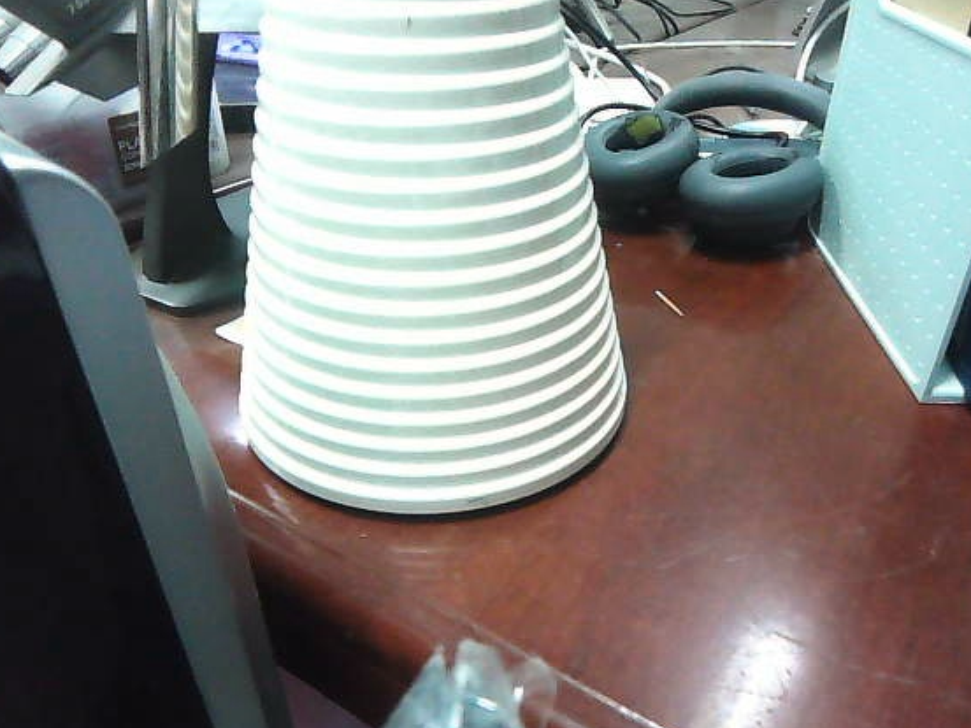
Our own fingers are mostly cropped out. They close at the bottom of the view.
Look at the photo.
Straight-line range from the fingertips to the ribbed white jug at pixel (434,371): 185 millimeters.
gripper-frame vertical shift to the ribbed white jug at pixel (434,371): Down by 53 millimeters.
